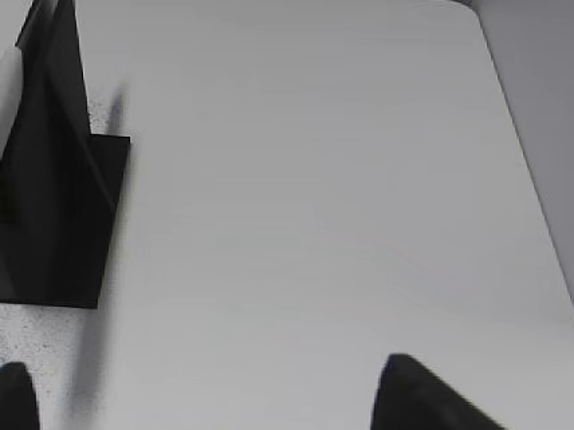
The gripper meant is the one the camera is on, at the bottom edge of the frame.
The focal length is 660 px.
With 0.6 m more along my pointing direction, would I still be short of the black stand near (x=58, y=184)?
no
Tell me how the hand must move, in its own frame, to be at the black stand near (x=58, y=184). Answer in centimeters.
8.7 cm to the left, then 4.3 cm down, then 29.0 cm forward
